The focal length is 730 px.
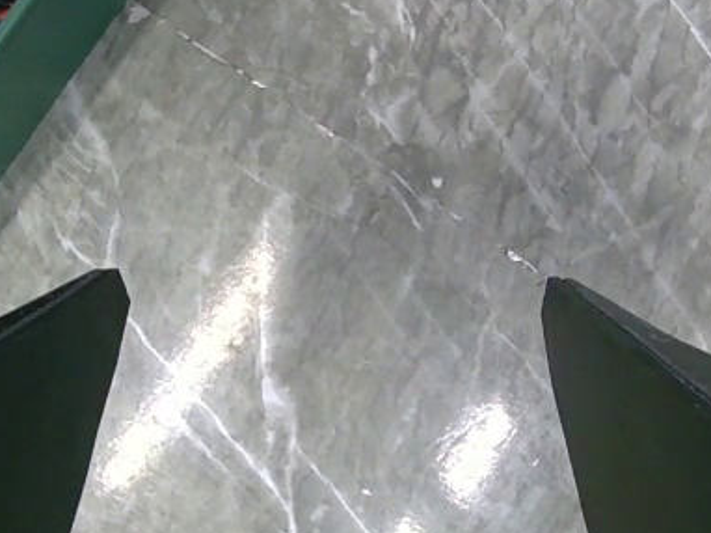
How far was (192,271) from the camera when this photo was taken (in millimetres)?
334

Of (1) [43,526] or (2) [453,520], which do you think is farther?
(2) [453,520]

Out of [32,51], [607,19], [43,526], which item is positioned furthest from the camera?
[607,19]

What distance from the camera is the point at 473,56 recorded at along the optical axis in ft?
1.082

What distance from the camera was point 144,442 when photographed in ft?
1.104

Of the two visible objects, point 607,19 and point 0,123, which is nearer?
point 0,123

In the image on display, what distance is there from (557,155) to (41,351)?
0.267 metres

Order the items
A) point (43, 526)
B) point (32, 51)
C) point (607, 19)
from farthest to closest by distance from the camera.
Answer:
point (607, 19)
point (32, 51)
point (43, 526)

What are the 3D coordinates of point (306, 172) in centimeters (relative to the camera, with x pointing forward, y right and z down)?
(33.2, -2.3, -4.3)

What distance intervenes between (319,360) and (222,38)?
0.507 ft

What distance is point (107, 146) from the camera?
0.332m

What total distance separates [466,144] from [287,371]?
13.1 cm

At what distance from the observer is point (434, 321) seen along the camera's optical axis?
334mm

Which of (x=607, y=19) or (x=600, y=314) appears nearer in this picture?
(x=600, y=314)

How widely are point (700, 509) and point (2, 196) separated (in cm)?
32.7

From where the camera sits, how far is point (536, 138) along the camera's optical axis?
13.02 inches

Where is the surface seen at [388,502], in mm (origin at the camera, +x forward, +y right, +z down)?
(337, 15, 105)

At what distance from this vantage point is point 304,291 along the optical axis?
334mm

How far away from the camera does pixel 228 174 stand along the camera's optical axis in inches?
13.09

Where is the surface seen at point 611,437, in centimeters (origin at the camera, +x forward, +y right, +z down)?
(11.0, 3.8, 2.5)

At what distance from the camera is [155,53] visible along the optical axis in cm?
33.1

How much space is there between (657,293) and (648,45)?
11.5 cm

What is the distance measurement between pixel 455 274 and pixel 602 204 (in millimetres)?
75
